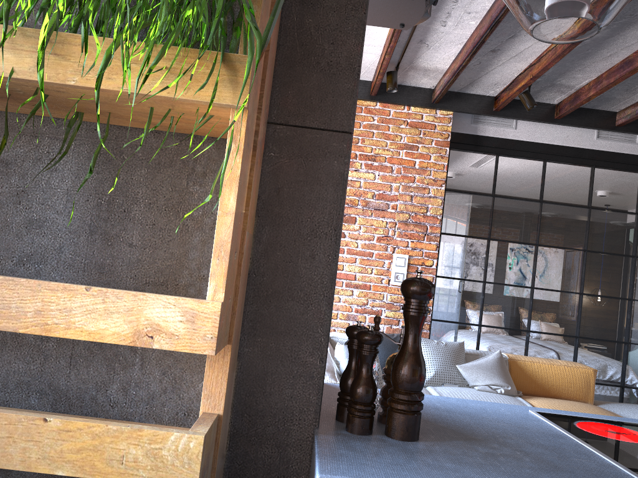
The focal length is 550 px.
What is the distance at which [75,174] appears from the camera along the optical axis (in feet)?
3.05

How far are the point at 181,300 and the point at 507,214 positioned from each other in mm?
4479

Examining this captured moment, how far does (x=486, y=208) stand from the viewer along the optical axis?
15.7 ft

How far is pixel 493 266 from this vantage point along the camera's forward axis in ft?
15.7

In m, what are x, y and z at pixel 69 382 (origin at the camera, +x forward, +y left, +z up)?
(0.91, 0.41, -0.23)

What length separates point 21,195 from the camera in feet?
3.04

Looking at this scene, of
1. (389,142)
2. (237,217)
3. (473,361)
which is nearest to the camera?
(237,217)

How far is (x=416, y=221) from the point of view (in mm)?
4574

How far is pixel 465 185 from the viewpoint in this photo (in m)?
4.80

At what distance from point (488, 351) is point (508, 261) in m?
0.89

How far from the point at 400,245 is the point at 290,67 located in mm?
3698

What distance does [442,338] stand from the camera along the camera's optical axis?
15.5 ft

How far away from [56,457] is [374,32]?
3.48 metres

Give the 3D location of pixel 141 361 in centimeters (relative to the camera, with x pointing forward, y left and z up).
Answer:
(92, 29, -20)

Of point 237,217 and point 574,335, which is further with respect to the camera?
point 574,335

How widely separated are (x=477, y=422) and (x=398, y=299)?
3462mm

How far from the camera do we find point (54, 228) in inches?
36.4

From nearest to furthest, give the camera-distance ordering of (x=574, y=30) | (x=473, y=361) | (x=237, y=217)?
1. (x=237, y=217)
2. (x=574, y=30)
3. (x=473, y=361)

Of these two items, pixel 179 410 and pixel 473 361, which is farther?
pixel 473 361

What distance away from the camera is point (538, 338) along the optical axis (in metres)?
4.75

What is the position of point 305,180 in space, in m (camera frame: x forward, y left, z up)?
(0.94, 0.02, 0.10)

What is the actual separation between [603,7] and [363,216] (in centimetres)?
349
